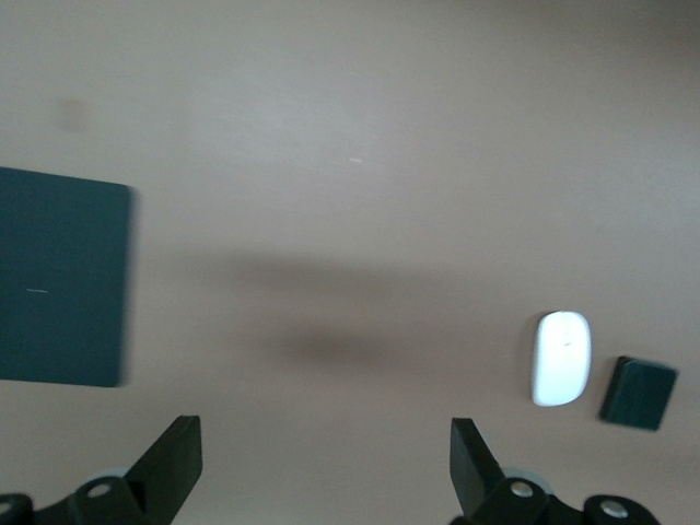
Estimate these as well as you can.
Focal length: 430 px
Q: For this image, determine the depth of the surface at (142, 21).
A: Around 38.0 centimetres.
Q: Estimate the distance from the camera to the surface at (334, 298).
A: Around 45.0 centimetres.
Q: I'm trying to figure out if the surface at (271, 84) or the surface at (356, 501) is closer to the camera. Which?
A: The surface at (271, 84).
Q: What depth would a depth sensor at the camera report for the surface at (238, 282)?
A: Around 43.5 centimetres.
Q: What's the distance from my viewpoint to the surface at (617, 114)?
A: Around 44.8 centimetres.
